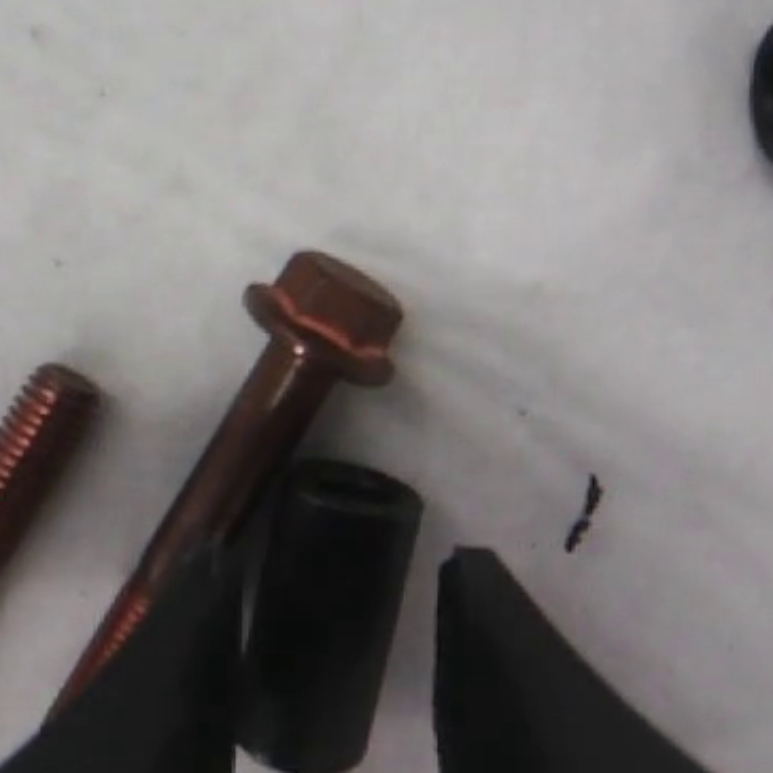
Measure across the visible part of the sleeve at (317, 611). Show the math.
Physical span ≈ 3.6 cm
Edge pixels: (279, 769), (354, 466)
Apparent span = √((354 - 279)² + (769 - 466)²) = 312 px
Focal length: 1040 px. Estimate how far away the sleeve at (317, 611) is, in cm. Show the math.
Depth = focal length · physical span / apparent span = 1040 · 3.6 / 312 = 12.0 cm
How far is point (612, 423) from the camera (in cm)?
13.5
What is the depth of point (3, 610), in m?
0.135
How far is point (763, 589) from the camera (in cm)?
13.9
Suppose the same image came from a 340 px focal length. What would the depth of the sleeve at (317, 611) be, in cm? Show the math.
Depth = focal length · physical span / apparent span = 340 · 3.6 / 312 = 3.9 cm
